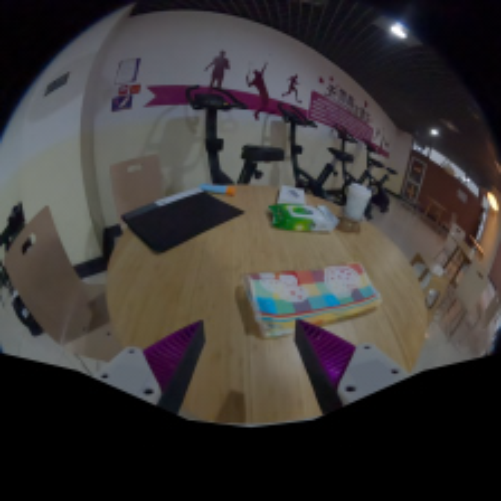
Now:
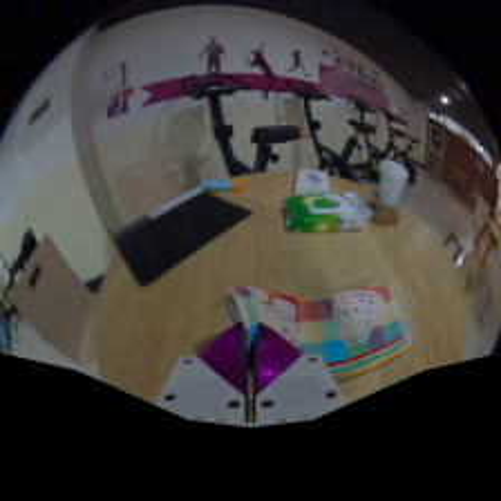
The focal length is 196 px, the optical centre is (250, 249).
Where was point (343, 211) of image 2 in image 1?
[316, 218]
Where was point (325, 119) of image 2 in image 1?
[307, 145]
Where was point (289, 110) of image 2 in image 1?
[275, 133]
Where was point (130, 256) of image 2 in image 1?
[142, 231]
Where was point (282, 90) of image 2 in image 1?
[273, 112]
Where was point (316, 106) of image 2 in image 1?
[301, 131]
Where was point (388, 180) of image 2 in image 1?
[353, 198]
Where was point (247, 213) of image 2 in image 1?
[240, 212]
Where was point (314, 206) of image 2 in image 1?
[293, 212]
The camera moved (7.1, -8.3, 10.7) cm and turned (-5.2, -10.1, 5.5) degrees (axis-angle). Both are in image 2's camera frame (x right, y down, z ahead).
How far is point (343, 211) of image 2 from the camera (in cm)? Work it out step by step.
In image 1: (316, 218)
Lens distortion: too large to triangulate
Depth by eye ≈ 41.0 cm
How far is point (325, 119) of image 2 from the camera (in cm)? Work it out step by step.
In image 1: (307, 145)
Lens distortion: too large to triangulate
Depth by eye ≈ 216.7 cm
